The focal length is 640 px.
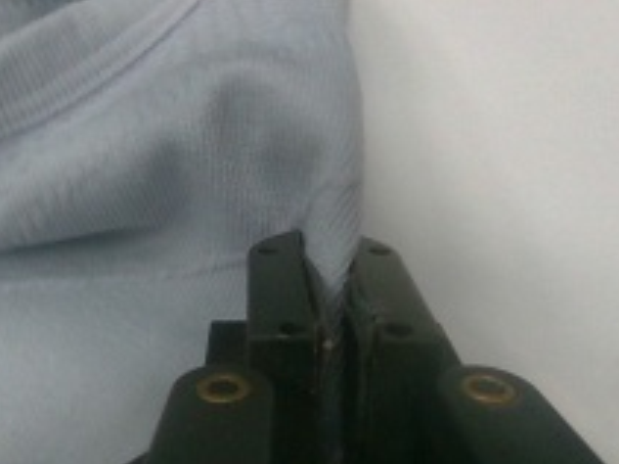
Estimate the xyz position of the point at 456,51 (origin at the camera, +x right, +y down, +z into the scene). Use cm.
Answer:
(4.0, -5.0, 18.2)

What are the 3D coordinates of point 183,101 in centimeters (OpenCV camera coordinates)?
(-2.7, -2.8, 13.6)

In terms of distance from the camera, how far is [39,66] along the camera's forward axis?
153 millimetres

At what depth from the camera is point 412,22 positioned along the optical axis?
187mm

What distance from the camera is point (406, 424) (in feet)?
0.255

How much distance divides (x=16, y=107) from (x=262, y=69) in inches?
2.55

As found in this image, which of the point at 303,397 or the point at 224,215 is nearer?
the point at 303,397

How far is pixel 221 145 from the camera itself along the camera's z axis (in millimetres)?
132

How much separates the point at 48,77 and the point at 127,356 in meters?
0.073

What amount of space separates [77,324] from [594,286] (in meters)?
0.117

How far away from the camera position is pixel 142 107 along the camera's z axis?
145 mm

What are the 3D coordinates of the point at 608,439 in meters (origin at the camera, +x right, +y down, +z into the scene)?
(0.061, 0.043, 0.135)

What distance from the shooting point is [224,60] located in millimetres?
144

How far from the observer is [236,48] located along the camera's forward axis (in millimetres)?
148

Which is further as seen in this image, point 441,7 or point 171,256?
point 441,7

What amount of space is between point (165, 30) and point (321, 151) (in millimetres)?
63

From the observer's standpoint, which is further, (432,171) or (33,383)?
(432,171)

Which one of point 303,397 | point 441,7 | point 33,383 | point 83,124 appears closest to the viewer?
point 303,397

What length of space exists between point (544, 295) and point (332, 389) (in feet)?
0.261

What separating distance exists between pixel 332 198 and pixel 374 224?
1.77 inches

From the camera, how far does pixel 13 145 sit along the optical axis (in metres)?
0.153

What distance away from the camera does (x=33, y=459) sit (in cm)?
11.5

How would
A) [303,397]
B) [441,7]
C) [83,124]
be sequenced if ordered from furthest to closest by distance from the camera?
[441,7]
[83,124]
[303,397]
